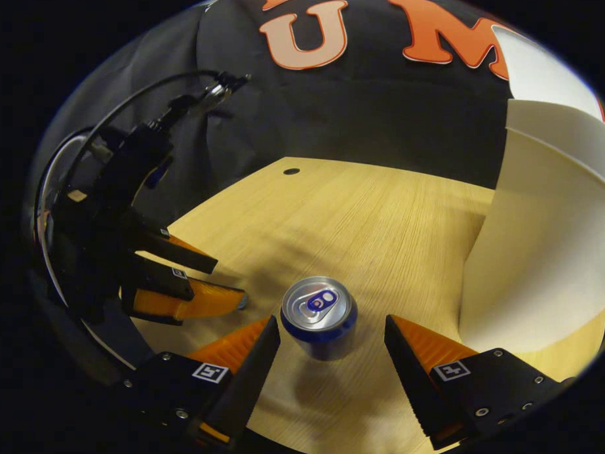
how far away is point <474, 229> from the camera in this shot
=> 0.301 meters
Can you tell how far point <454, 177> is from the camera?
=> 0.447 meters
So which is further, point <230, 177> or point <416, 374>?
=> point <230, 177>
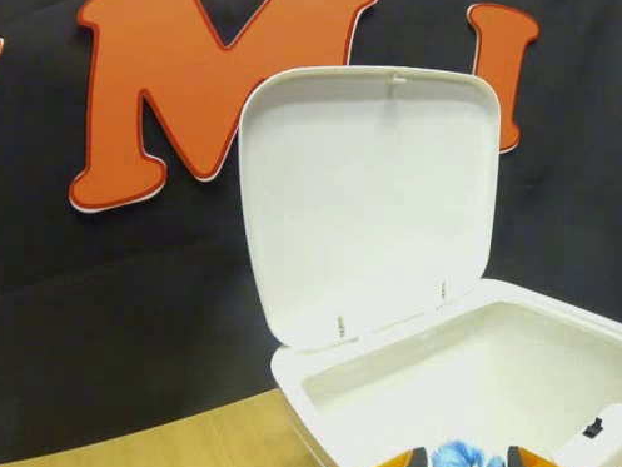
how far away is point <285, 248> from the camera in this shot
=> 0.244 meters
Can you tell how far point <451, 368> is from the camera?
=> 0.321 meters
So which is further, point <225, 396> or point <308, 162>?
=> point <225, 396>
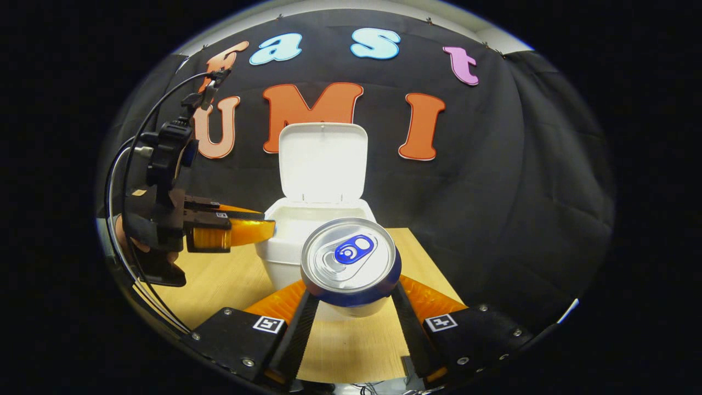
how far away is point <381, 197> from the camera in this shot
=> 0.676 meters
Can you tell how far point <264, 184> is from the camera?
=> 0.632 meters
So which is further, point <401, 293> or point <207, 163>?
=> point <207, 163>
